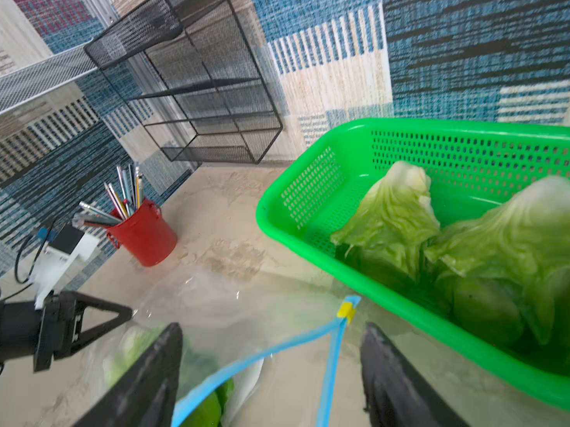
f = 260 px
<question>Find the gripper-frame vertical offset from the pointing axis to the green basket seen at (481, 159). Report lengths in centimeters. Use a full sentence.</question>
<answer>In the end effector's frame, the vertical correction needed to align with the green basket seen at (481, 159) is 3.0 cm down.</answer>
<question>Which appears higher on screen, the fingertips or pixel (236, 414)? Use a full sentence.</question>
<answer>The fingertips are higher in the picture.</answer>
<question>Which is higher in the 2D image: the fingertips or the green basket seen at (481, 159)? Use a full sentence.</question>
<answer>In the 2D image, the green basket seen at (481, 159) appears higher than the fingertips.</answer>
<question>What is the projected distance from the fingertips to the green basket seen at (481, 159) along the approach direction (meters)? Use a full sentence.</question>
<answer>The fingertips would draw even with the green basket seen at (481, 159) after a forward move of 0.266 m.</answer>
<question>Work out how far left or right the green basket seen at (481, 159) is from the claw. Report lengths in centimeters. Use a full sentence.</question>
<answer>In the left-right direction, the green basket seen at (481, 159) is displaced from the claw by 27.4 cm right.</answer>
